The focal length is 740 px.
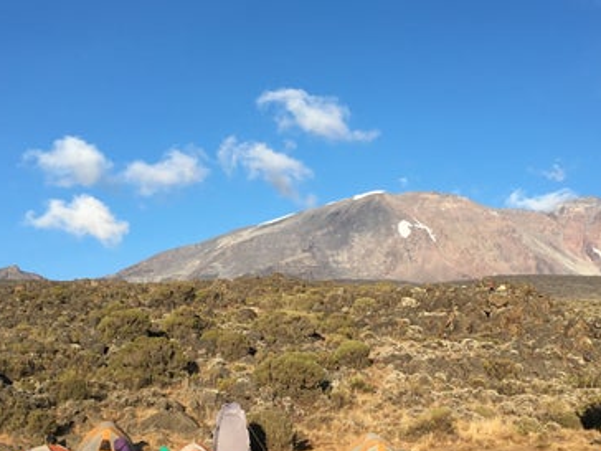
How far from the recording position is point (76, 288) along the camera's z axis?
181 ft

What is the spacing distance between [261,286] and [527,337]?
2216cm

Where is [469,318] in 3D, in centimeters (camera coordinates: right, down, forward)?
(1026, 566, 4432)

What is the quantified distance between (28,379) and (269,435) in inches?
516

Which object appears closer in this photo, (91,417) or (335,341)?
(91,417)

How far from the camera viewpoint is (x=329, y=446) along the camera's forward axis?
89.4ft

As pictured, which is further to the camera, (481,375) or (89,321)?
(89,321)

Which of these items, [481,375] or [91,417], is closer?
[91,417]

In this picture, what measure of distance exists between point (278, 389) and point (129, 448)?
31.3 feet

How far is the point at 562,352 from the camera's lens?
38412 mm

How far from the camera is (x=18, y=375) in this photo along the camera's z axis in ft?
108

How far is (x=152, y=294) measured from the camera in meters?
50.2

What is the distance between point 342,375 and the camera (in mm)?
34471

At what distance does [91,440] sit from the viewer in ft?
76.3

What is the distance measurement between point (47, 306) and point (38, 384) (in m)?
16.8

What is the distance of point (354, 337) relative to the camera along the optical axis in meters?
40.7

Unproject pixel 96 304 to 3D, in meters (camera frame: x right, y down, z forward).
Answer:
(-13.30, 5.24, 48.17)

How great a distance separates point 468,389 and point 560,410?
14.1ft

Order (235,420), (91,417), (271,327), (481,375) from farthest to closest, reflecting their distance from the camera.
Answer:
(271,327), (481,375), (91,417), (235,420)

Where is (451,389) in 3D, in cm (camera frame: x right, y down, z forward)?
(679, 738, 3283)

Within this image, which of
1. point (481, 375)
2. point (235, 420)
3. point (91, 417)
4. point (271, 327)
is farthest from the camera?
point (271, 327)

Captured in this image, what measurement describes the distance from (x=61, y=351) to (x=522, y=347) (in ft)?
78.0

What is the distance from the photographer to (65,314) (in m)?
45.5
